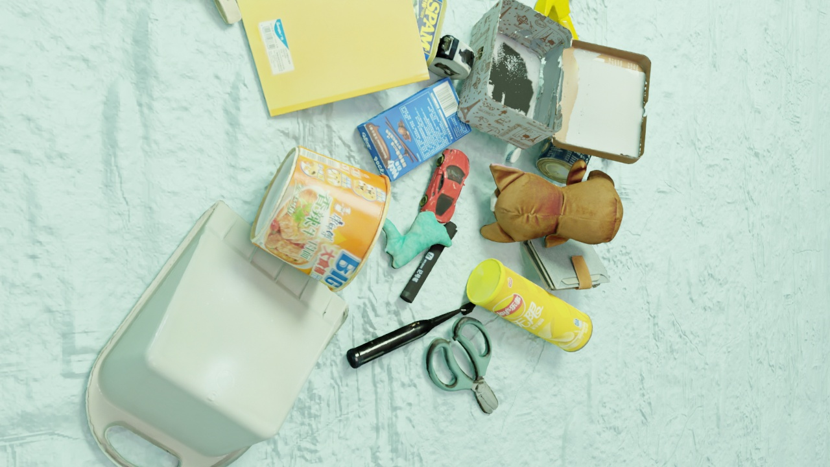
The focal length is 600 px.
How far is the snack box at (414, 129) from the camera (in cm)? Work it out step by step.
Edges: (369, 153), (459, 102)
Real span across the view ≈ 14.1 cm
Span in the image = √((459 − 369)² + (153 − 102)²) = 103 px
Distance from the camera = focal length × real span ÷ span in the image = 600 × 14.1 ÷ 103 = 82.1 cm
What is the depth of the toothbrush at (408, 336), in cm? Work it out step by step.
Edges: (347, 361), (471, 302)
Real span across the view ≈ 18.9 cm
Span in the image = √((471 − 347)² + (361 − 302)²) = 137 px
Distance from the camera = focal length × real span ÷ span in the image = 600 × 18.9 ÷ 137 = 82.8 cm
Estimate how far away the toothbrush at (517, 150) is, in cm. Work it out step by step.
Edges: (568, 61), (568, 162)
Real span across the view ≈ 15.6 cm
Span in the image = 162 − 61 = 101 px
Distance from the camera = focal length × real span ÷ span in the image = 600 × 15.6 ÷ 101 = 92.7 cm
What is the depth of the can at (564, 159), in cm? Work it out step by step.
Edges: (542, 145), (588, 163)
Real span across the view ≈ 7.7 cm
Span in the image = √((588 − 542)² + (163 − 145)²) = 49 px
Distance from the camera = focal length × real span ÷ span in the image = 600 × 7.7 ÷ 49 = 94.3 cm
